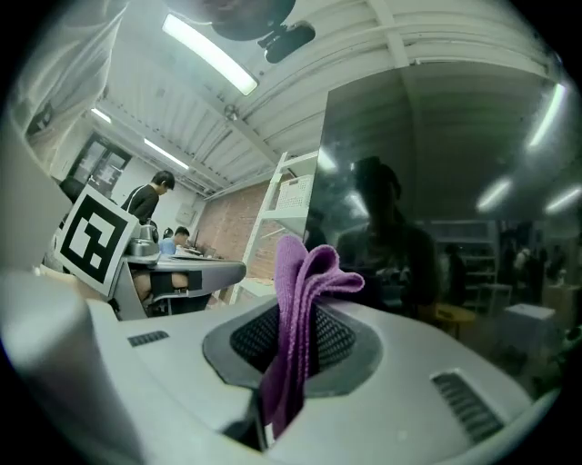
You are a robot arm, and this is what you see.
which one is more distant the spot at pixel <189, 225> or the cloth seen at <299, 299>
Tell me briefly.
The farther one is the spot at pixel <189, 225>.

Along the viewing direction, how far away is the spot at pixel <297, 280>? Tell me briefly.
Somewhere near 0.3 feet.

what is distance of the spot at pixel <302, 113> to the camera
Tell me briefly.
The spot at pixel <302, 113> sits about 4.6 feet away.

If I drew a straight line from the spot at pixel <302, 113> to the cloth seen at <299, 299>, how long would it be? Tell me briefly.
My estimate is 6.6 feet.

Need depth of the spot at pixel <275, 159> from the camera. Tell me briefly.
About 7.3 feet.

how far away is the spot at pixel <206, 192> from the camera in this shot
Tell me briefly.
Maybe 14.0 feet.

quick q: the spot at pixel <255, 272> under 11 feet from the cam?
Yes

